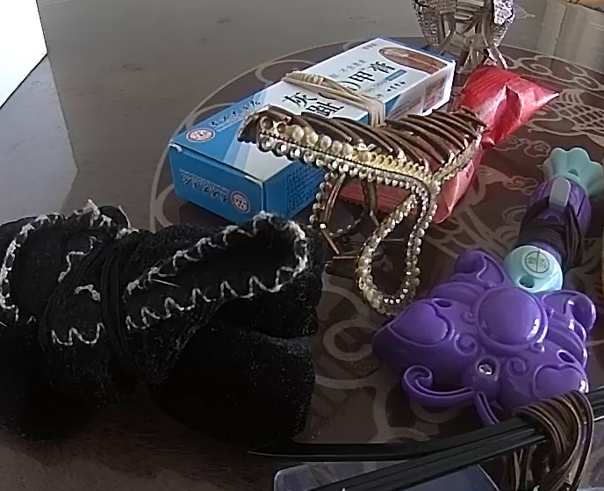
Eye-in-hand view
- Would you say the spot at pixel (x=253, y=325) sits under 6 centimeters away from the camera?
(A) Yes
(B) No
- B
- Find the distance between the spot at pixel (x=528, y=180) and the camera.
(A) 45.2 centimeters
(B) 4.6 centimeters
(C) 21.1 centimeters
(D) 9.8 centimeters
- C
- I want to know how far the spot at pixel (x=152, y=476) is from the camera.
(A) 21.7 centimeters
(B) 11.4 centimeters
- B
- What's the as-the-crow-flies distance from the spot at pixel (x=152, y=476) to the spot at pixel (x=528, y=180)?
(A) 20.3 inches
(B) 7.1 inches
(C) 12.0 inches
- B
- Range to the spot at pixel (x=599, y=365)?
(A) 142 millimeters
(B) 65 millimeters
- A
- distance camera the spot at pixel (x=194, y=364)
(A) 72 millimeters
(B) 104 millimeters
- B
